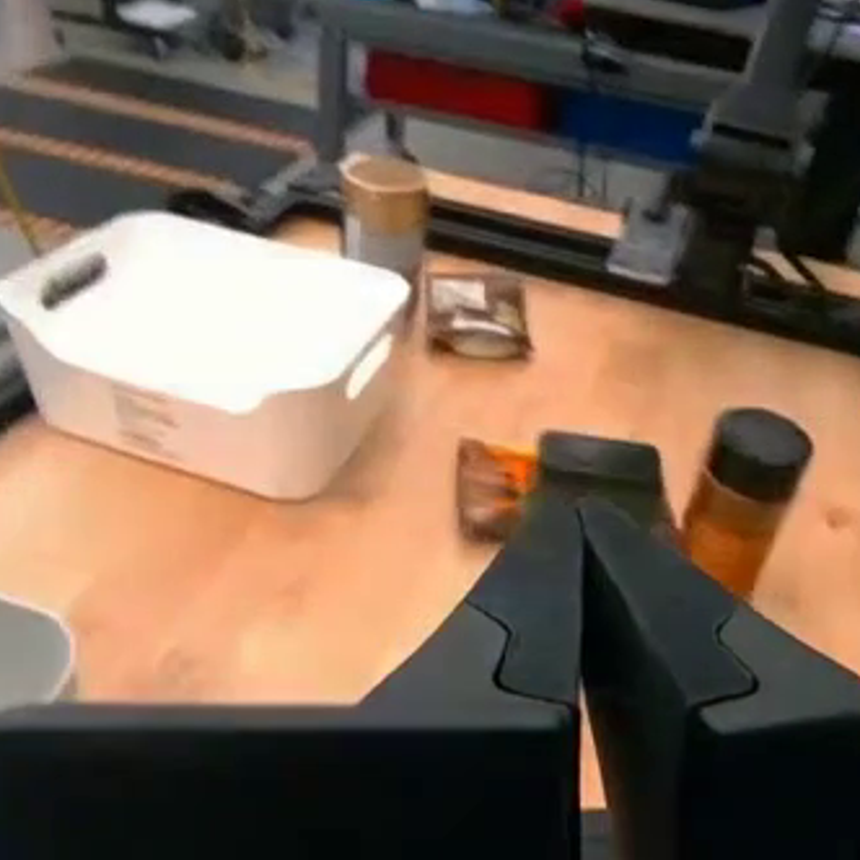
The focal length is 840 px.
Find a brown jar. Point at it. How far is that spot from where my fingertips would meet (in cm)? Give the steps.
Where the fingertips would meet: pixel (568, 548), depth ≈ 11.0 cm
Brown jar: pixel (757, 457), depth ≈ 36.6 cm
Forward = object depth − fingertip depth = 36.6 − 11.0 = 25.6 cm
Right of the fingertips ≈ 10.6 cm
Down from the fingertips ≈ 0.5 cm
Distance = √(forward² + right² + down²) = √(25.6² + 10.6² + 0.5²) = 27.7 cm
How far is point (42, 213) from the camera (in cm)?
249.5
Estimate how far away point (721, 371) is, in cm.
62.7
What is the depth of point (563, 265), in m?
0.71
